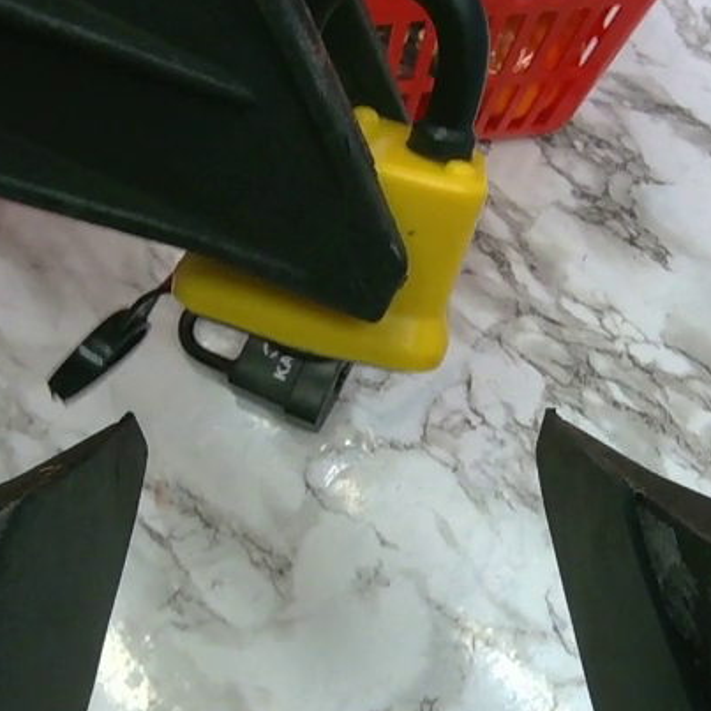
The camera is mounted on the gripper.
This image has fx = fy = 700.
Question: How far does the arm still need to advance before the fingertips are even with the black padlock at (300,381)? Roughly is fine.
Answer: 11 centimetres along the approach axis.

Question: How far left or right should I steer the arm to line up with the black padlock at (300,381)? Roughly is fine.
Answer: 2 centimetres to the left.

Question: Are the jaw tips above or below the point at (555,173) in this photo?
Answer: In the photo, the jaw tips are below the point at (555,173).

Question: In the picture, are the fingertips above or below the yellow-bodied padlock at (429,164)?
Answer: The fingertips appear below the yellow-bodied padlock at (429,164) in the picture.

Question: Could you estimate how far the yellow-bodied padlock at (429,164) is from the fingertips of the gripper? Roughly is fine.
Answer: The yellow-bodied padlock at (429,164) is 7 centimetres away.

